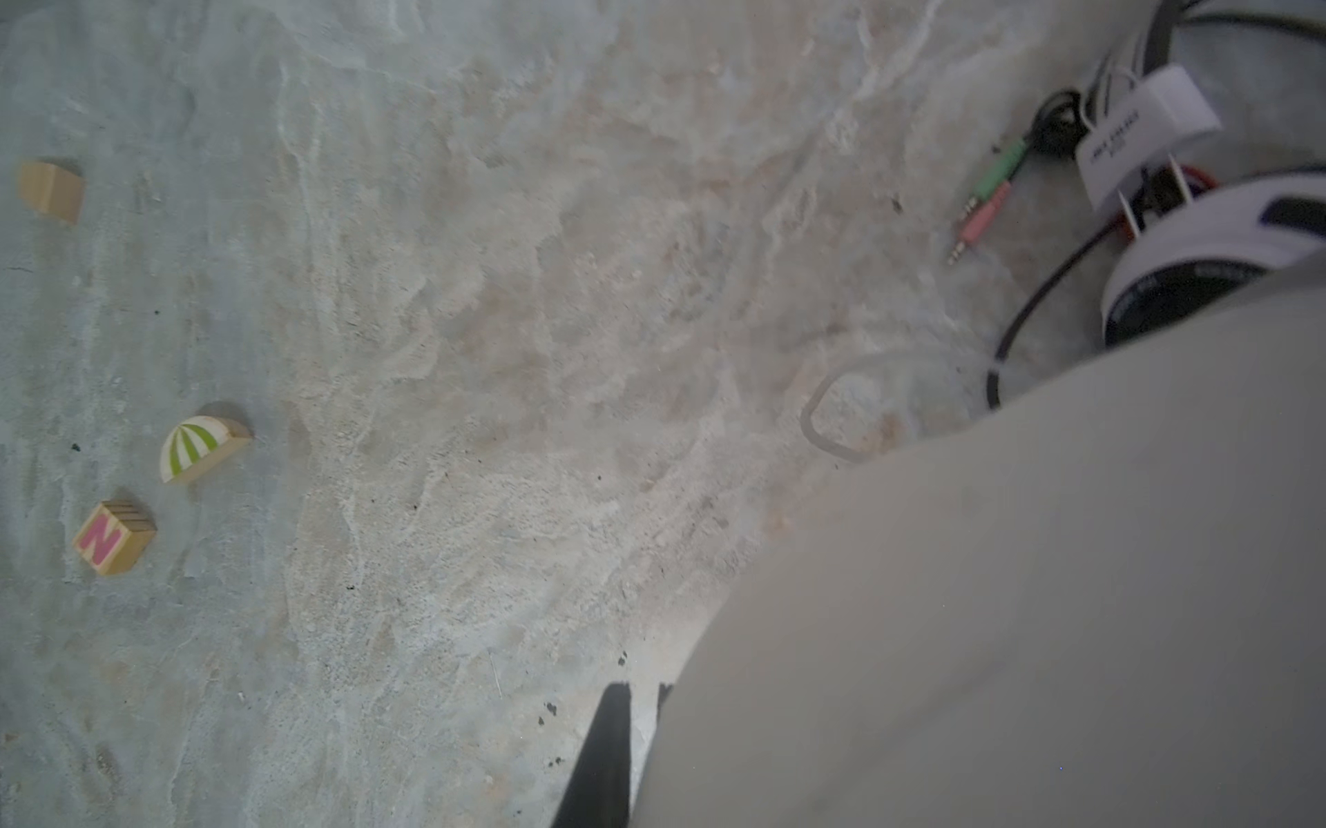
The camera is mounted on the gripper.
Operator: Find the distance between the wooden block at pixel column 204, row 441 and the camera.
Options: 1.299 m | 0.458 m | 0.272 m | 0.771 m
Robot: 0.272 m
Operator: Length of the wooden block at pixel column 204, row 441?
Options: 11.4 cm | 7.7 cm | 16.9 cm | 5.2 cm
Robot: 5.2 cm
